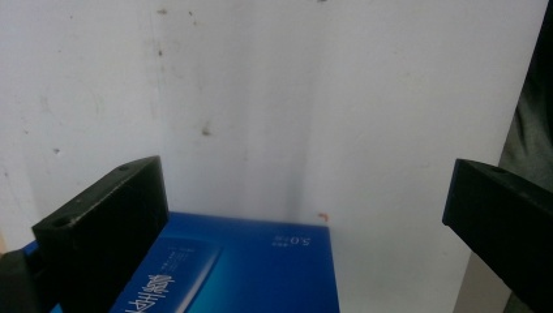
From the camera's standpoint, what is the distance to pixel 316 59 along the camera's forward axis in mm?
228

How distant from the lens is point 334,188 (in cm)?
26.4

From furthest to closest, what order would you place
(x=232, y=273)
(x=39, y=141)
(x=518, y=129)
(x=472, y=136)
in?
(x=518, y=129), (x=39, y=141), (x=472, y=136), (x=232, y=273)

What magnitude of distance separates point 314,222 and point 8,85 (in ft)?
1.02

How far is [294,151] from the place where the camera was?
25.6 cm

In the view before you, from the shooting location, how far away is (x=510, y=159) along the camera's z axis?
0.33 metres

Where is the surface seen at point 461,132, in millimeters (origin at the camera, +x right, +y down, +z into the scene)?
(156, -21, 238)

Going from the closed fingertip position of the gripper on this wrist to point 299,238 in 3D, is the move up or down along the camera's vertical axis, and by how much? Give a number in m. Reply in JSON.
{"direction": "down", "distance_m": 0.066}

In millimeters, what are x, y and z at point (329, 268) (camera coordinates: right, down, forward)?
(41, 87, 221)

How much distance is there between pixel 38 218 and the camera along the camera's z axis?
1.000 ft

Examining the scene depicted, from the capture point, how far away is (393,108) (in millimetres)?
236

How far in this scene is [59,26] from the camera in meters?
0.24

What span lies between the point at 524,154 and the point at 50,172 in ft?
1.71

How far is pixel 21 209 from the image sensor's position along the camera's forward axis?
303mm

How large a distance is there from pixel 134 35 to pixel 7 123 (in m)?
0.16

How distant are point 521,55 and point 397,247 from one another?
0.19m

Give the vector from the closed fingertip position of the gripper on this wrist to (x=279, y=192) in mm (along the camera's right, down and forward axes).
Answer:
(-7, 26, 156)

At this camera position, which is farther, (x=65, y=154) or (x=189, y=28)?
(x=65, y=154)

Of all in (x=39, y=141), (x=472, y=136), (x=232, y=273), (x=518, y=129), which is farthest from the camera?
(x=518, y=129)

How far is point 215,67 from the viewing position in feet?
0.78

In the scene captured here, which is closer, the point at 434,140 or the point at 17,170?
the point at 434,140

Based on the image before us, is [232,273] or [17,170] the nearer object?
[232,273]

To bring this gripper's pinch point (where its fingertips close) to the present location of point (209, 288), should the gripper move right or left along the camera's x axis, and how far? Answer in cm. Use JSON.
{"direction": "left", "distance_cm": 5.6}

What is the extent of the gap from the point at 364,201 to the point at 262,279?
0.12 meters

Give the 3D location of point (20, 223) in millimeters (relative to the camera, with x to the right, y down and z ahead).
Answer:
(-282, 74, 309)

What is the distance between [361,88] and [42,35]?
10.82 inches

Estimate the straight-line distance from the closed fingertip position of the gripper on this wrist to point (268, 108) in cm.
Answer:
14.1
